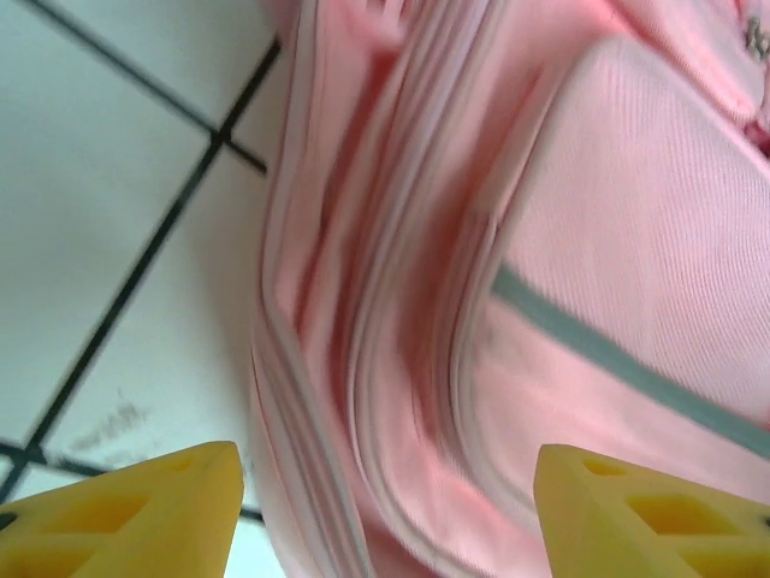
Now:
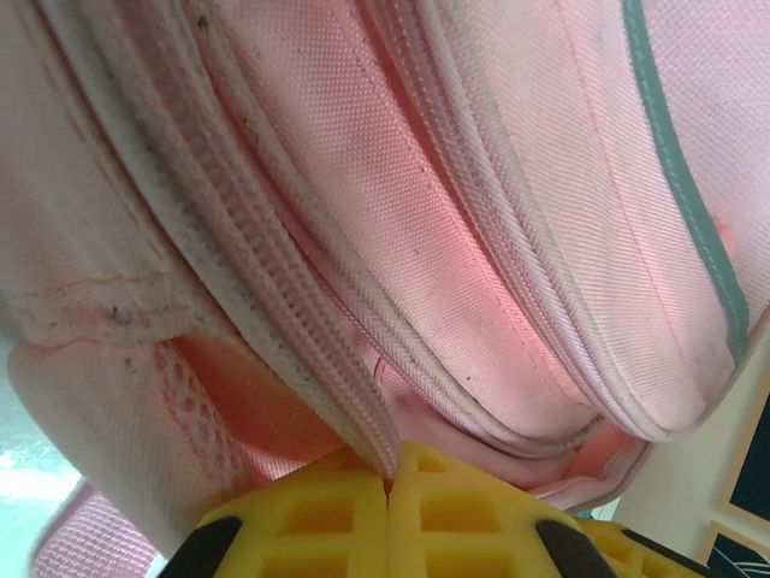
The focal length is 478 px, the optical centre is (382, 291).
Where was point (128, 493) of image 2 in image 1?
out of view
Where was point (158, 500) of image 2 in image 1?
out of view
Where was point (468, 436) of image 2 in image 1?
out of view
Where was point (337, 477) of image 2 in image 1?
on the gripper
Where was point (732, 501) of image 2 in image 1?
out of view
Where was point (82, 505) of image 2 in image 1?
out of view
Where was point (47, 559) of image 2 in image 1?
out of view
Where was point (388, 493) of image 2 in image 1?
on the gripper
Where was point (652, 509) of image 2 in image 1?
out of view
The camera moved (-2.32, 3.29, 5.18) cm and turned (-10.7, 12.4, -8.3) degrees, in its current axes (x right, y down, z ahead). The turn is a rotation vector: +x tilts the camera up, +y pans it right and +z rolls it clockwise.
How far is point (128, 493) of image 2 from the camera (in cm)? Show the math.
Same point in image 1: out of view, so can't triangulate
Estimated depth ≈ 7.8 cm
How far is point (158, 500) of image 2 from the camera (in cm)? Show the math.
Same point in image 1: out of view, so can't triangulate
Estimated depth ≈ 7.8 cm
